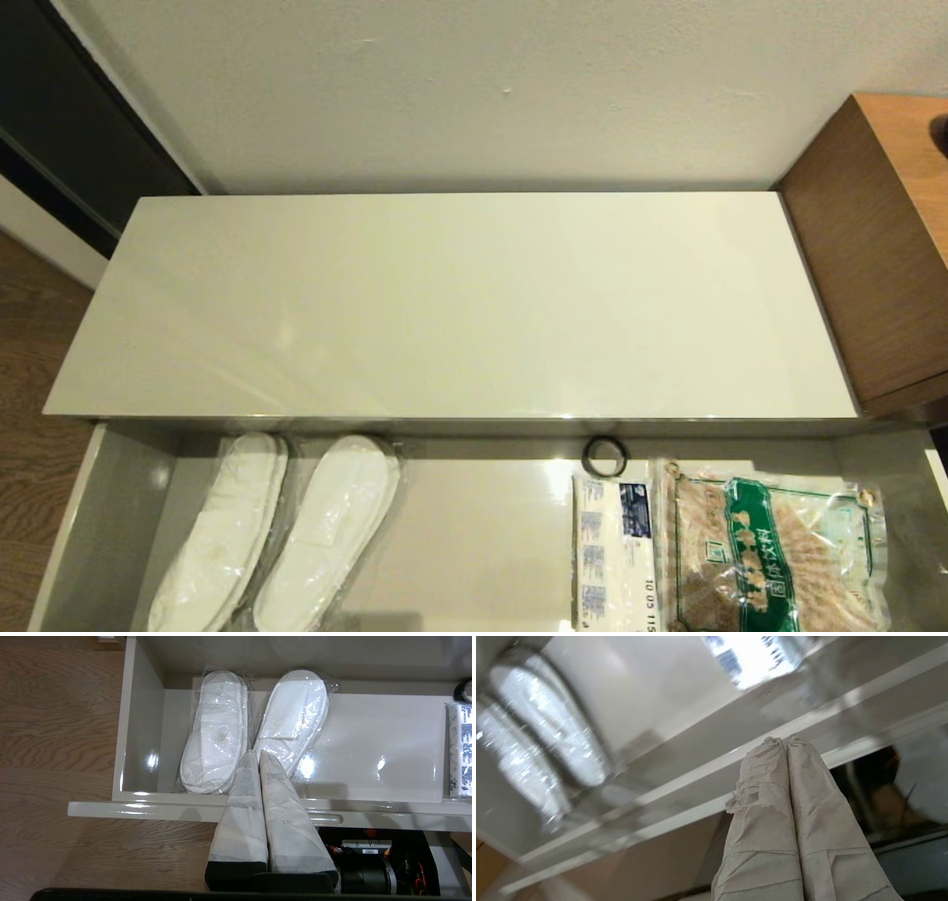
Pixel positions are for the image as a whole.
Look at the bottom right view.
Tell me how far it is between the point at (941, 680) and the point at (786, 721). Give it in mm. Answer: 160 millimeters.
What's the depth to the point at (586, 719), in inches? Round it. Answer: 27 inches.
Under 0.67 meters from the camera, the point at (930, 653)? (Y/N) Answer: Y.
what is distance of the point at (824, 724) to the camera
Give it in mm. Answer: 345 millimeters.
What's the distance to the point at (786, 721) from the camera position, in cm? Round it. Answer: 40 centimeters.
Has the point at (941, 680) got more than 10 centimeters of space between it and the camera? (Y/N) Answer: Y.
